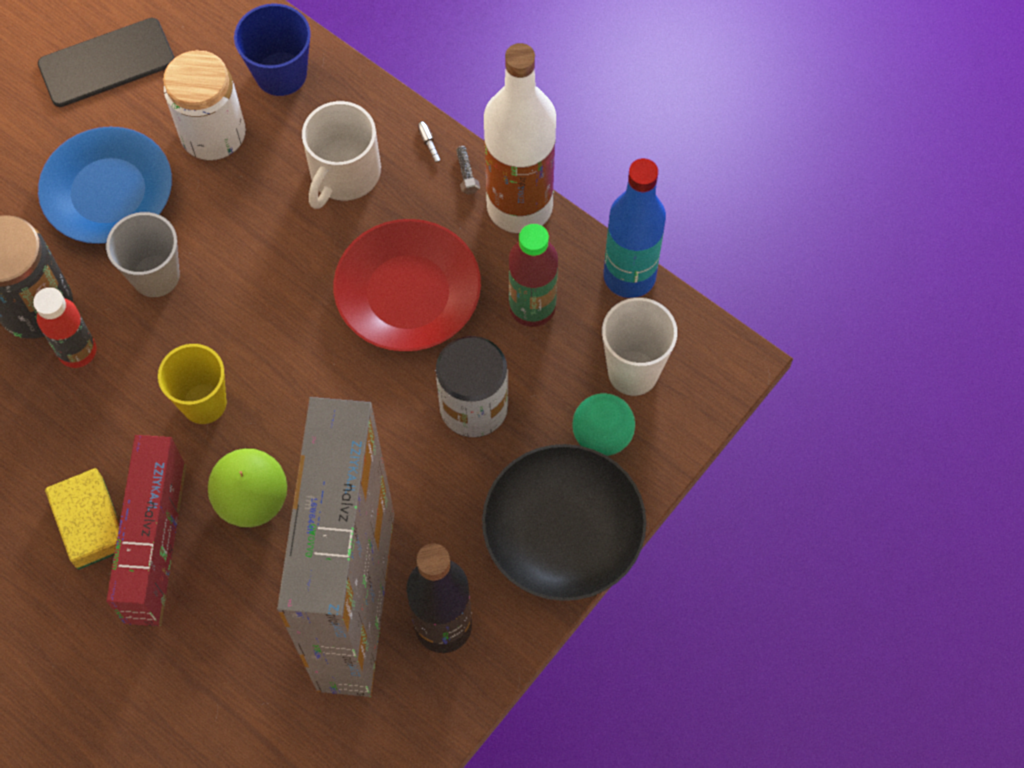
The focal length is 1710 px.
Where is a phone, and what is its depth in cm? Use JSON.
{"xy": [105, 62], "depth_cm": 203.1}
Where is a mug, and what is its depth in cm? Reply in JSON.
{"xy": [340, 152], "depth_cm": 198.7}
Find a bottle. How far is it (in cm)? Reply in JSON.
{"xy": [519, 146], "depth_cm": 177.6}
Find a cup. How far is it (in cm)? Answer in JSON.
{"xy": [637, 342], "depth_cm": 187.0}
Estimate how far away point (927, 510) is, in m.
2.652
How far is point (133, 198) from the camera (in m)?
1.964
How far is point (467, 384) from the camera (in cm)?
175.7
